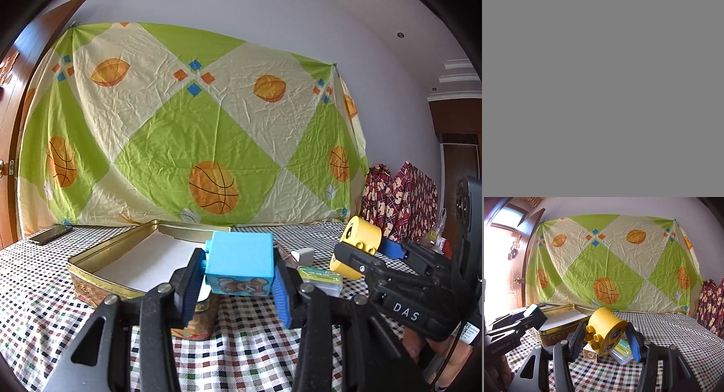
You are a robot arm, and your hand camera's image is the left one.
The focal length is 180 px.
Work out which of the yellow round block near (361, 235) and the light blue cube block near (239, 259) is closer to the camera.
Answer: The light blue cube block.
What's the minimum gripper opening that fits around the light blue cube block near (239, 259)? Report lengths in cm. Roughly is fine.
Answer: 4 centimetres.
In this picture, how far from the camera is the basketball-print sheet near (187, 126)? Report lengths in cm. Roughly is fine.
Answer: 49 centimetres.
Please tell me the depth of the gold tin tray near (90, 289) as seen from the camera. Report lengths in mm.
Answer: 144 millimetres.
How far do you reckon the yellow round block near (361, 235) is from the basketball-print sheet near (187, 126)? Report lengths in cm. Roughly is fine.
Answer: 50 centimetres.
